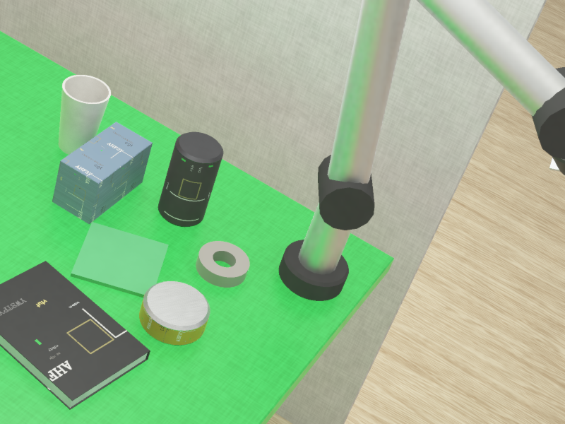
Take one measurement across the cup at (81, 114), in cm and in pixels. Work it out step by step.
Actual size ≈ 5.8 cm
Endpoints: (61, 113), (102, 116)
Size in the image = √((102 - 61)² + (116 - 113)²) = 41 px
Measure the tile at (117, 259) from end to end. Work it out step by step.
Actual size ≈ 10.5 cm
Endpoints: (81, 249), (159, 272)
Size in the image = √((159 - 81)² + (272 - 249)²) = 81 px
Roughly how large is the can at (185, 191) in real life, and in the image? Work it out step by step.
Actual size ≈ 13.4 cm
Endpoints: (175, 225), (204, 133)
Size in the image = √((204 - 175)² + (225 - 133)²) = 96 px
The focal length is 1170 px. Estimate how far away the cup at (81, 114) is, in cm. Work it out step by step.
Depth = focal length · actual size / size in the image = 1170 · 5.8 / 41 = 165.5 cm
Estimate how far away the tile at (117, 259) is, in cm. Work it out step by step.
Depth = focal length · actual size / size in the image = 1170 · 10.5 / 81 = 151.7 cm
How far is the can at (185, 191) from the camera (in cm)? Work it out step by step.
Depth = focal length · actual size / size in the image = 1170 · 13.4 / 96 = 163.3 cm
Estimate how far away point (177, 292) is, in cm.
147.5
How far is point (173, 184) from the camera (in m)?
1.585
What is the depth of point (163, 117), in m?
2.056
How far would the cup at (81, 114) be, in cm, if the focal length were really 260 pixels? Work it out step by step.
Depth = focal length · actual size / size in the image = 260 · 5.8 / 41 = 36.8 cm
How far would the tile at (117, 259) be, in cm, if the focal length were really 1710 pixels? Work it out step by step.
Depth = focal length · actual size / size in the image = 1710 · 10.5 / 81 = 221.7 cm
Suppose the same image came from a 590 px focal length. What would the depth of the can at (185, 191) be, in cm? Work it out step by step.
Depth = focal length · actual size / size in the image = 590 · 13.4 / 96 = 82.4 cm
